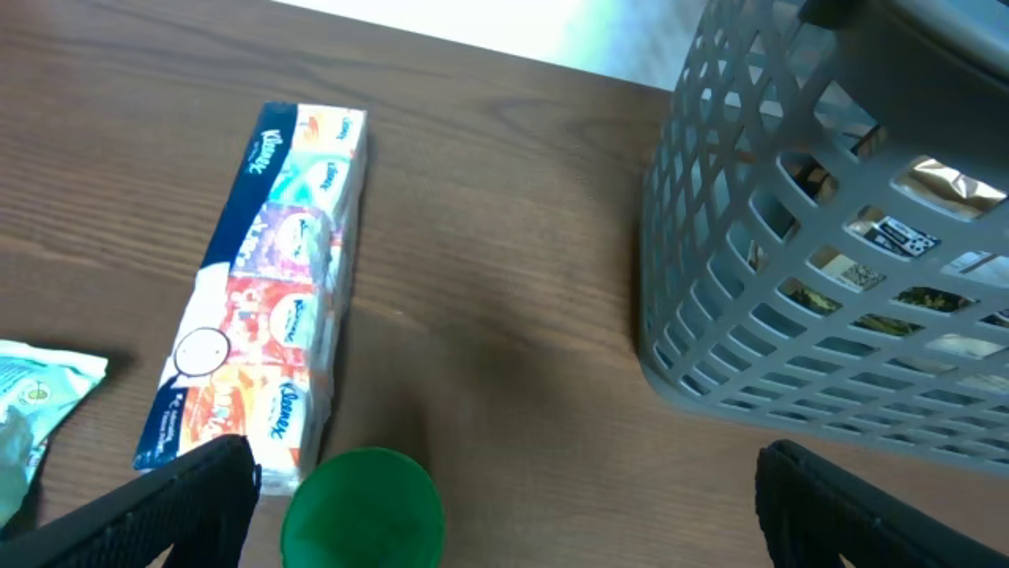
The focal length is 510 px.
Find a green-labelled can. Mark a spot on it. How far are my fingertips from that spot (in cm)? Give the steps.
Where the fingertips would meet: at (502, 465), depth: about 9.5 cm
Green-labelled can: at (366, 518), depth: about 21.0 cm
Forward = object depth - fingertip depth = 21.0 - 9.5 = 11.5 cm
Right of the fingertips: about -5.8 cm
Down from the fingertips: about 6.3 cm
Distance = sqrt(forward^2 + right^2 + down^2) = sqrt(11.5^2 + (-5.8)^2 + 6.3^2) = 14.3 cm
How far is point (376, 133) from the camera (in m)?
0.453
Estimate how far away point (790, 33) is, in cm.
18.4
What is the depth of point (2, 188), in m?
0.361
